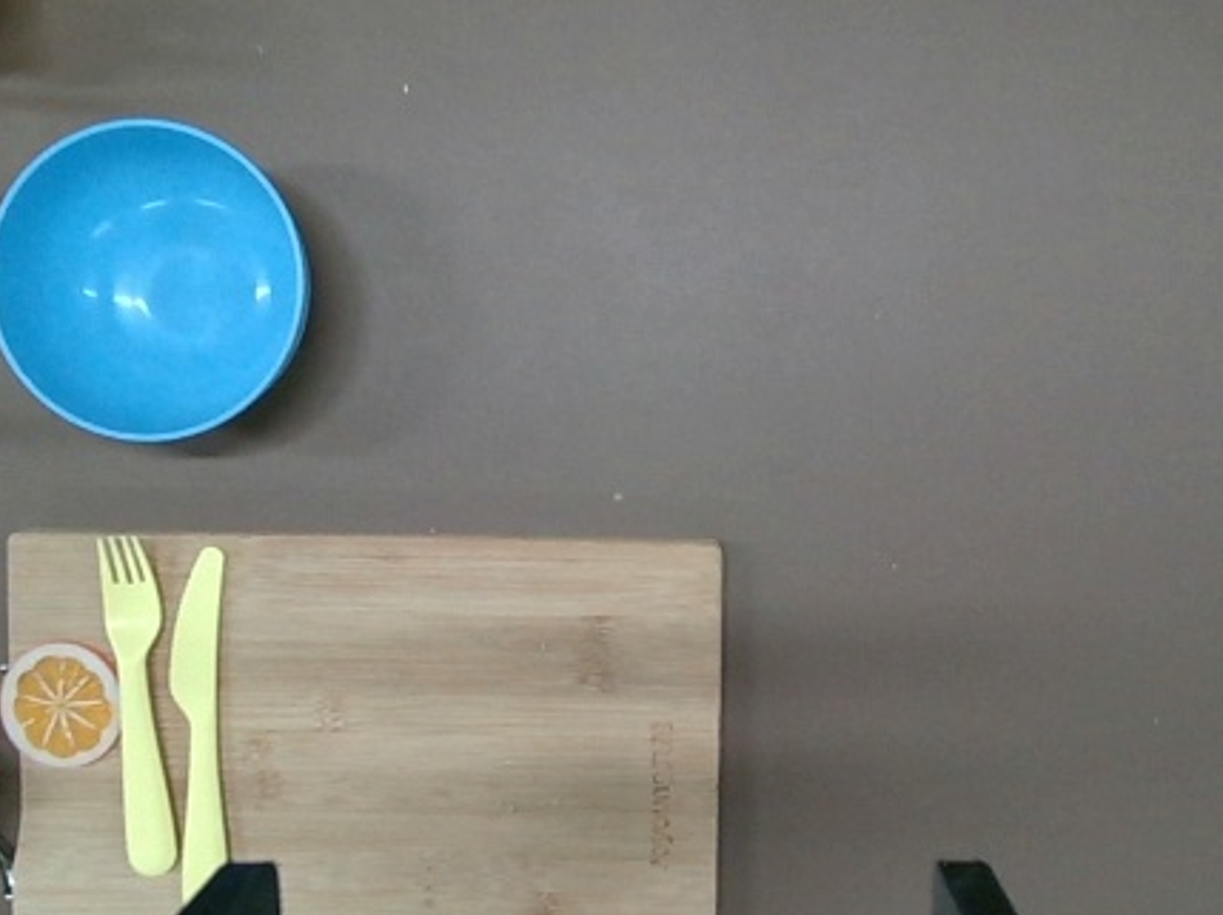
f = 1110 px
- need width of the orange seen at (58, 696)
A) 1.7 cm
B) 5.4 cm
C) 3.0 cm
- B) 5.4 cm
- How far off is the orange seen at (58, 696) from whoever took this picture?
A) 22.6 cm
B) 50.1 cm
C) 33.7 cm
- B) 50.1 cm
